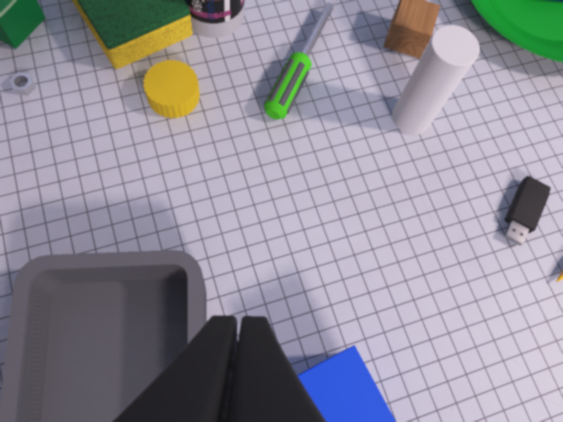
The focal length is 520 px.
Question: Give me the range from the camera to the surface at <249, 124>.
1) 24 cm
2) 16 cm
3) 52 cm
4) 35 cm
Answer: 4)

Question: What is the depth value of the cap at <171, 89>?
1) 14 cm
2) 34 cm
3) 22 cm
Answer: 2)

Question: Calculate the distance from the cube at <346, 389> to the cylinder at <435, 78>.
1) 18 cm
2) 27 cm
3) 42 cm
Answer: 1)

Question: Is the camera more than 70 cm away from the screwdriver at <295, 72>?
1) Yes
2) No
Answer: 2)

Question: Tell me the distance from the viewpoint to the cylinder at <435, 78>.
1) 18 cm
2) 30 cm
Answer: 2)

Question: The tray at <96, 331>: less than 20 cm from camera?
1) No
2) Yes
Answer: 1)

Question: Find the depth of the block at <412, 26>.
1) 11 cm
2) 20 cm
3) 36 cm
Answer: 3)

